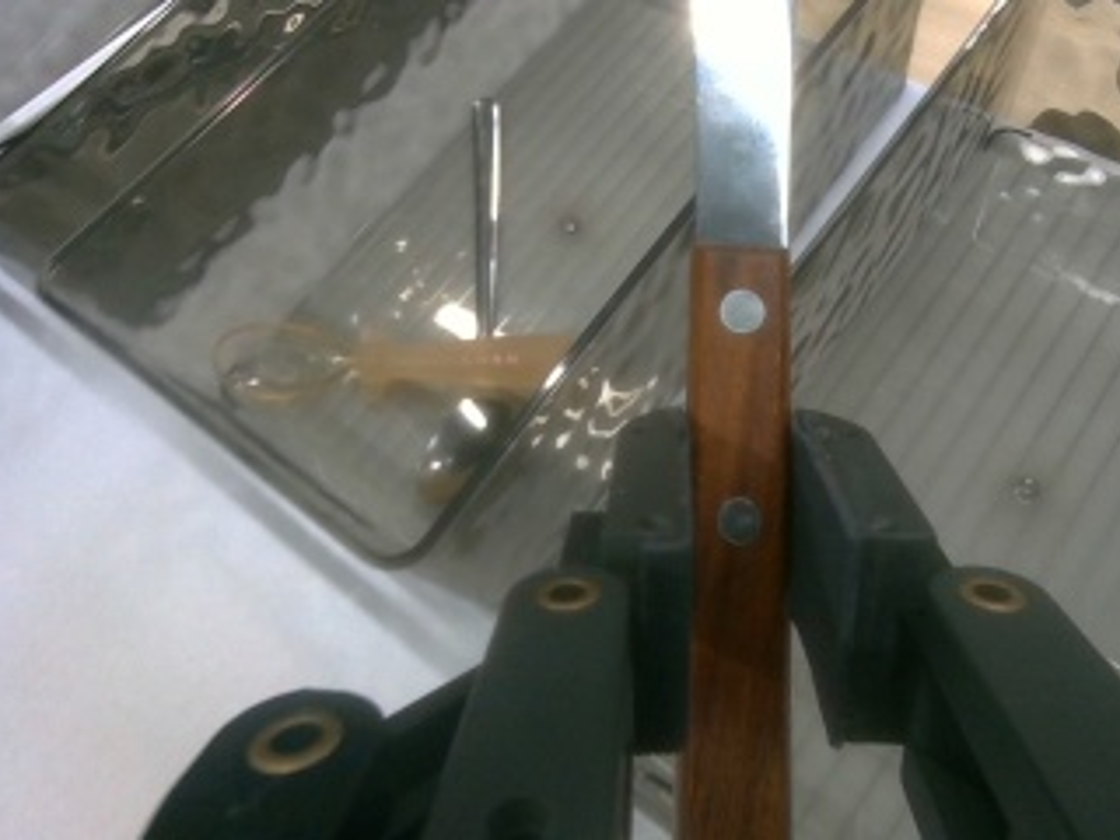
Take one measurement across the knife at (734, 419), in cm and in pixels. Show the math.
Actual span ~ 1.1 cm
Edge pixels: (691, 419), (789, 419)
Apparent span = 789 - 691 = 98 px
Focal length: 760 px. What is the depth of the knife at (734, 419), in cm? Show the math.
Depth = focal length * actual span / apparent span = 760 * 1.1 / 98 = 8.5 cm
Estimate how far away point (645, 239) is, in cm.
28.7
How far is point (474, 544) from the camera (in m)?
0.19
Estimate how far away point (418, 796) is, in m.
0.06
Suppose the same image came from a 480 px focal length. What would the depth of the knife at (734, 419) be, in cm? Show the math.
Depth = focal length * actual span / apparent span = 480 * 1.1 / 98 = 5.4 cm
